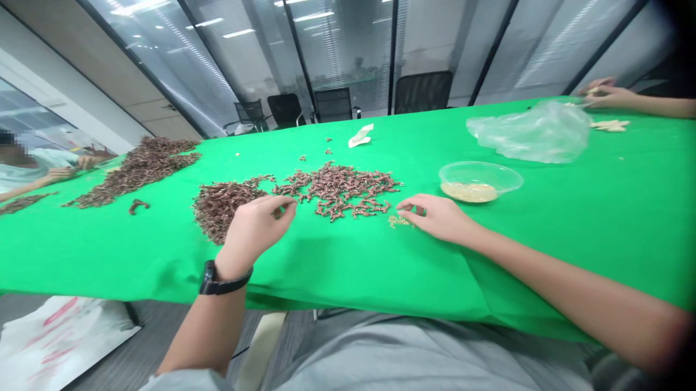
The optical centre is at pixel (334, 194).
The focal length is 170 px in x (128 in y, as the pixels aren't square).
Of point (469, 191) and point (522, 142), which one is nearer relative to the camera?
point (469, 191)

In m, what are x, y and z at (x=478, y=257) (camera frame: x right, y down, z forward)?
(0.229, 0.132, 0.272)

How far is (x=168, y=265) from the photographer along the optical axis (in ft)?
1.13

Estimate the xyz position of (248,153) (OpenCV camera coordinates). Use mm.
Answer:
(-427, -275, 852)

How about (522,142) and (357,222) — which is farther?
(522,142)

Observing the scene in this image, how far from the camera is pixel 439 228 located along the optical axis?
0.876ft

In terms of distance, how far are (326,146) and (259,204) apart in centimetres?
60.5

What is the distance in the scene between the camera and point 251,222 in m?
0.23

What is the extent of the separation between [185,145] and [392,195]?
1395 mm

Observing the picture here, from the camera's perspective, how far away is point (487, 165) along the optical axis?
1.205ft

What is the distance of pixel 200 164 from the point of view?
84.8cm

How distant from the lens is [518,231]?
314 millimetres

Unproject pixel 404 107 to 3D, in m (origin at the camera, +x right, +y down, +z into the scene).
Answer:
(0.585, -0.969, 1.429)

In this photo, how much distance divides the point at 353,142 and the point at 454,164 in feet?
1.46

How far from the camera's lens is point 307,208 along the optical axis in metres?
0.43

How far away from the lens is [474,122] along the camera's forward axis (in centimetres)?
52.0

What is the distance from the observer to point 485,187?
1.307 feet

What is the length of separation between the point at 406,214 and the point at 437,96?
1.68 m

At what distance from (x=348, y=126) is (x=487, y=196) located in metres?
0.81

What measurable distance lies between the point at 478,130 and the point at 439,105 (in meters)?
1.29
